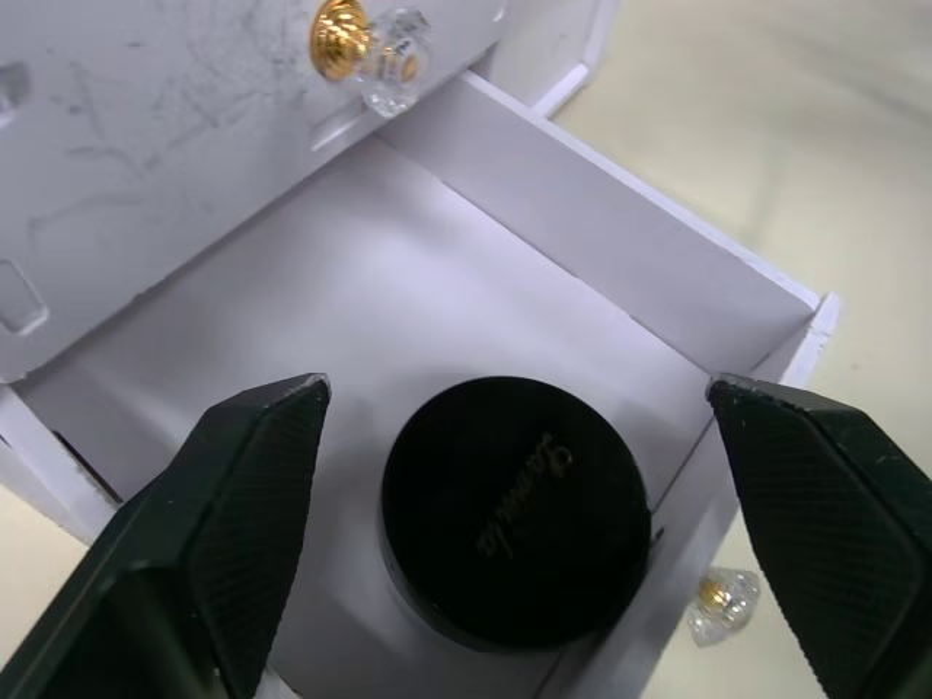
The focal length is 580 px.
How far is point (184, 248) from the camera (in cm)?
9.7
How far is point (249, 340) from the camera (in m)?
0.137
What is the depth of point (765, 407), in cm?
7.8
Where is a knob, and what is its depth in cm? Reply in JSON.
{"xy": [383, 54], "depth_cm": 11.1}
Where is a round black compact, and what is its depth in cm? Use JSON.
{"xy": [516, 517], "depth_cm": 8.7}
